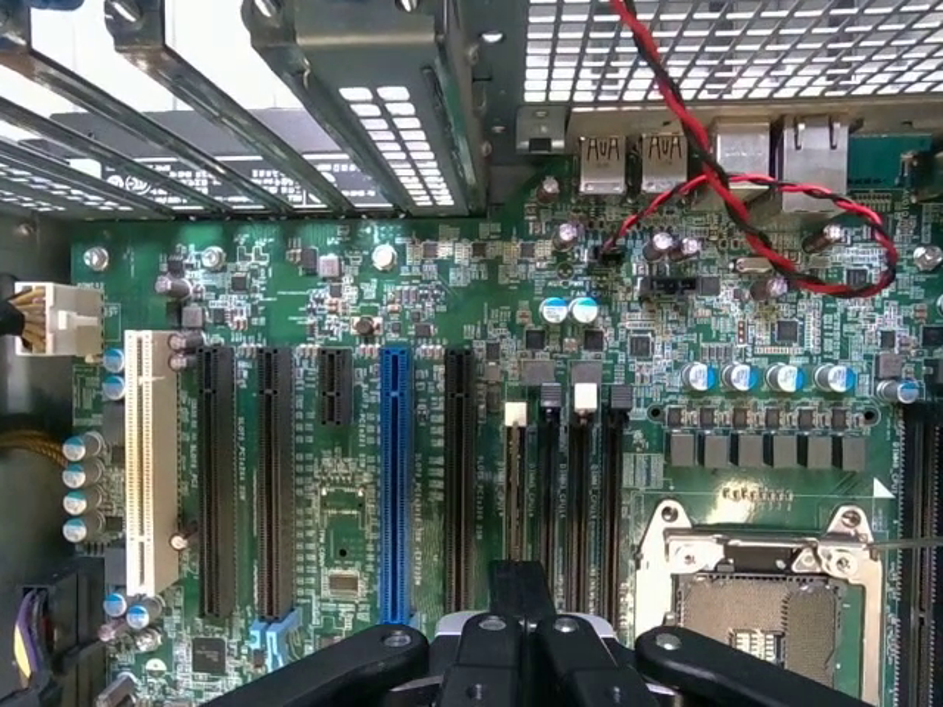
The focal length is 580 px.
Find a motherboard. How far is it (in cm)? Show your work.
Pixel: (335, 416)
Edge pixels: (74, 422), (931, 420)
Span in pixels = √((931 - 74)² + (422 - 420)²) = 857 px
Real span ≈ 27.7 cm
Depth = focal length · real span / span in pixels = 580 · 27.7 / 857 = 18.7 cm
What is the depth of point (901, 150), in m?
0.169
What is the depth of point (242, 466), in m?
0.196
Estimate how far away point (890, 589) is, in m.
0.182
